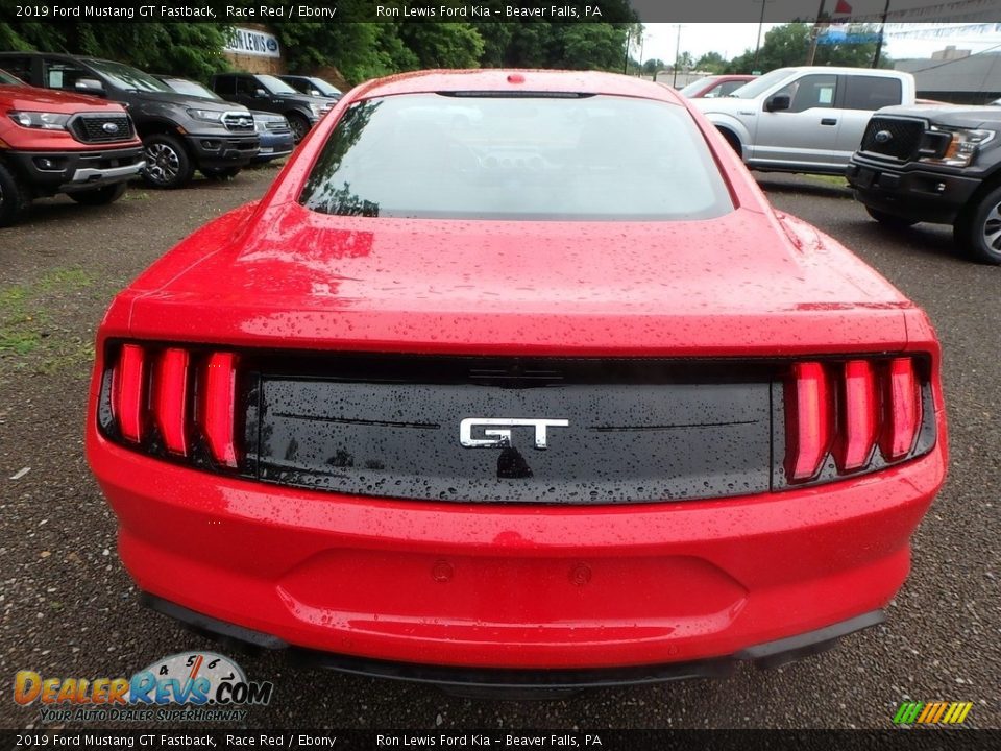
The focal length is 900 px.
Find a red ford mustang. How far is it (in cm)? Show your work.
Position in the image: (518, 403)
Endpoints: (93, 384), (944, 421)
Size in pixels = √((944 - 93)² + (421 - 384)²) = 852 px
Real size ≈ 187.6 cm
Depth = focal length × real size / size in pixels = 900 × 187.6 / 852 = 198.2 cm
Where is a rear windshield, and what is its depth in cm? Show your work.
Position in the image: (518, 160)
Endpoints: (318, 160), (715, 166)
Size in pixels = √((715 - 318)² + (166 - 160)²) = 397 px
Real size ≈ 122.1 cm
Depth = focal length × real size / size in pixels = 900 × 122.1 / 397 = 276.8 cm
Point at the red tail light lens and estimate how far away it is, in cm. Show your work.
Position in the image: (851, 416)
Endpoints: (786, 440), (922, 387)
Size in pixels = √((922 - 786)² + (440 - 387)²) = 146 px
Real size ≈ 32.4 cm
Depth = focal length × real size / size in pixels = 900 × 32.4 / 146 = 199.7 cm
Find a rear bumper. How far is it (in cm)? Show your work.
Position in the image: (513, 564)
Endpoints: (125, 558), (907, 571)
Size in pixels = √((907 - 125)² + (571 - 558)²) = 782 px
Real size ≈ 170.9 cm
Depth = focal length × real size / size in pixels = 900 × 170.9 / 782 = 196.7 cm
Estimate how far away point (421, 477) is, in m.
1.947
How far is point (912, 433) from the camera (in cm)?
208.3
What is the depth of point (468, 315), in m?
1.897
